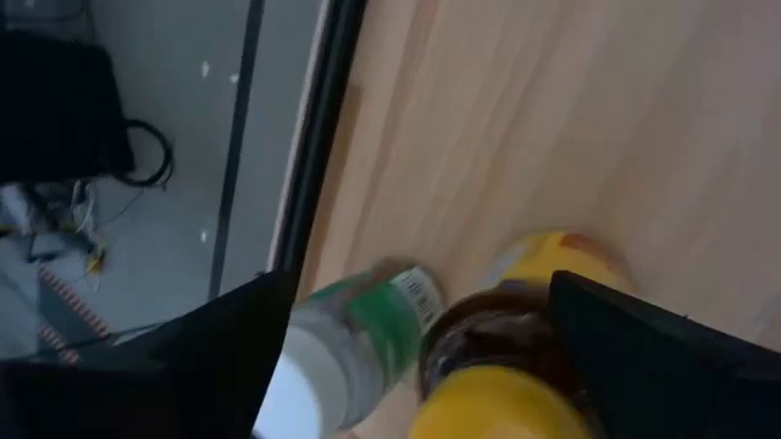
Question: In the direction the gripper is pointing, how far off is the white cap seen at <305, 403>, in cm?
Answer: 2.4 cm

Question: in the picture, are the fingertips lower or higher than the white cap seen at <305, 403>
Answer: higher

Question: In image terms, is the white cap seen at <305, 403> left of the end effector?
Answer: yes

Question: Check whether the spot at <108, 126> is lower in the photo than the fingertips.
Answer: no

